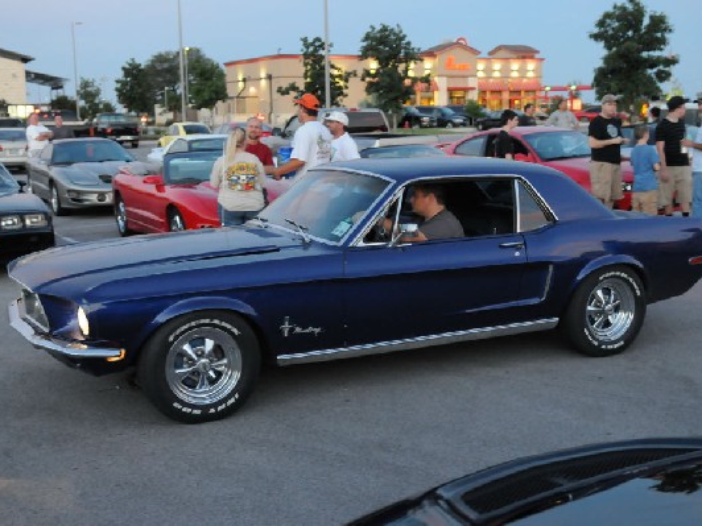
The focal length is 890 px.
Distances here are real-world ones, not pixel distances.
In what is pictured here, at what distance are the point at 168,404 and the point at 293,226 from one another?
1.55 metres

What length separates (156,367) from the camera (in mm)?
4953

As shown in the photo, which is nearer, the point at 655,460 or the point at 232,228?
the point at 655,460

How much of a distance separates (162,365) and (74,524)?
3.98 ft

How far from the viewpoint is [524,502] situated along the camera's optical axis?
230cm

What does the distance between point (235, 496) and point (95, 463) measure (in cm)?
89

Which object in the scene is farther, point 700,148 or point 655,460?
point 700,148

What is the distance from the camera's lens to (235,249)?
17.9 feet

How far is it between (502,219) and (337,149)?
11.6ft

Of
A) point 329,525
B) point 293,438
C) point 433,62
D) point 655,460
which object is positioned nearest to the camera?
point 655,460

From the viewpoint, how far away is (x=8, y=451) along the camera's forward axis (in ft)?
15.6

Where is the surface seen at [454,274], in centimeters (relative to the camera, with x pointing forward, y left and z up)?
(578, -67, -8)

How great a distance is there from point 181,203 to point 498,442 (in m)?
6.54

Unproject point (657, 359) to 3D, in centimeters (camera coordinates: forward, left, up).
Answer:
(649, -223, -70)

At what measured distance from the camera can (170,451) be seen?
4.74 metres

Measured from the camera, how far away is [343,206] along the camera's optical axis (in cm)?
590

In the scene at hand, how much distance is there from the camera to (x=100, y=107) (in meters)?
77.7

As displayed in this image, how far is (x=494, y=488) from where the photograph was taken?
8.24 ft

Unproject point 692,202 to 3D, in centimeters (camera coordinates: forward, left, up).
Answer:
(1159, -443, 79)

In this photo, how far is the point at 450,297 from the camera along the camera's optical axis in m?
5.79

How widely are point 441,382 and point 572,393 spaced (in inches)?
33.0

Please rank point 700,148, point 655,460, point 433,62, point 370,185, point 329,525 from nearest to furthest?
point 655,460 → point 329,525 → point 370,185 → point 700,148 → point 433,62

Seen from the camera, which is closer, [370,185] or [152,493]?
[152,493]
